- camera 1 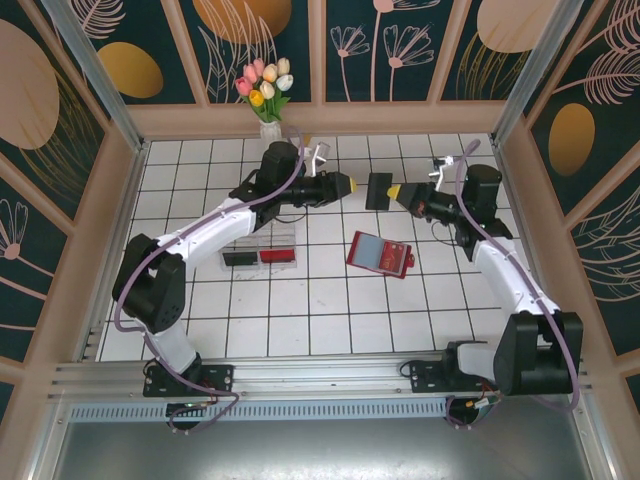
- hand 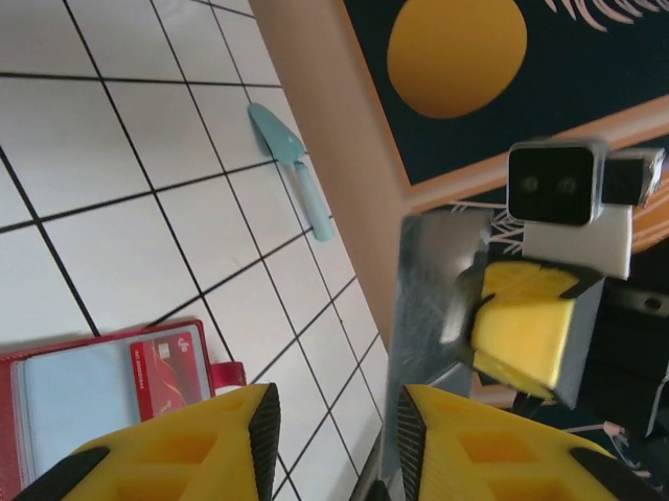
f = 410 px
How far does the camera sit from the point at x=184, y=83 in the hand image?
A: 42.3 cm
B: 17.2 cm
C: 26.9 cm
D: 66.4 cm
A: 42.3 cm
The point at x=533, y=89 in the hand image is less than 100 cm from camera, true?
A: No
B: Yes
B: Yes
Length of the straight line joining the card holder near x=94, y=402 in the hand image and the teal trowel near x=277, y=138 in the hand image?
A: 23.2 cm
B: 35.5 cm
B: 35.5 cm
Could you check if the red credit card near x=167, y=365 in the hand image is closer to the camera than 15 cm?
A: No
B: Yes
A: No
